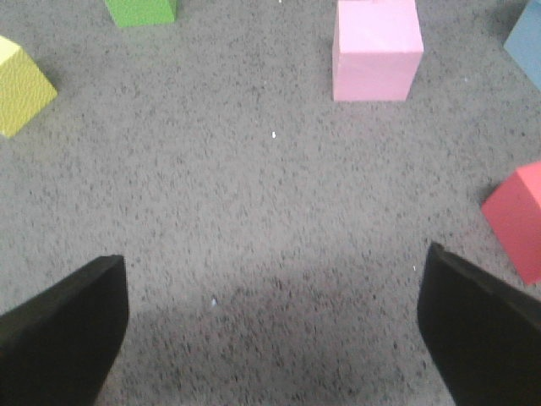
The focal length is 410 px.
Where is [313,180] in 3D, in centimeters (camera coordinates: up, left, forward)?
(0.3, -3.4, 33.2)

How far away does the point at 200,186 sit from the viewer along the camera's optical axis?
0.335 m

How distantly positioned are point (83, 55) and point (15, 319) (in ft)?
1.326

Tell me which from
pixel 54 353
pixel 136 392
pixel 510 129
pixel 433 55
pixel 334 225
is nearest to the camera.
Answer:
pixel 54 353

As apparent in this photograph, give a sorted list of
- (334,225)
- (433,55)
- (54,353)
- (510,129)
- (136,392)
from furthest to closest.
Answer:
1. (433,55)
2. (510,129)
3. (334,225)
4. (136,392)
5. (54,353)

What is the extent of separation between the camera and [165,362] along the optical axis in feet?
0.901

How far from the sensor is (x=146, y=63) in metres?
0.403

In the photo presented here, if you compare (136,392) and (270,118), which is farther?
(270,118)

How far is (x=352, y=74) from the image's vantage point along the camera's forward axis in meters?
0.335

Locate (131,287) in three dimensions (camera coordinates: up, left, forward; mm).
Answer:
(-74, 101, 300)

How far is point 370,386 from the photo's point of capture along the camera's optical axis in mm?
261

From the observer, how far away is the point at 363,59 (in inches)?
12.62

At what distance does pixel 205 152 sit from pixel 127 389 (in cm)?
18.2

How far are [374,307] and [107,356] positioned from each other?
0.740 ft

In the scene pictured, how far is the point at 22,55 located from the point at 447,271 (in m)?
0.372

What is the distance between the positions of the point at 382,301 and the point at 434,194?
0.307 feet

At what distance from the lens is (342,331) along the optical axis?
0.908ft

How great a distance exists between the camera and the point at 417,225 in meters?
0.309

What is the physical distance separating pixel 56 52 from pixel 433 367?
0.431m

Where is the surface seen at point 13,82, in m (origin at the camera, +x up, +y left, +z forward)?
(0.085, 0.214, 0.348)

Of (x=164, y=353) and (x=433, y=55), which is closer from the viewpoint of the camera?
(x=164, y=353)

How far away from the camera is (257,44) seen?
0.407 m

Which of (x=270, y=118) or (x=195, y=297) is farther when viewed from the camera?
(x=270, y=118)
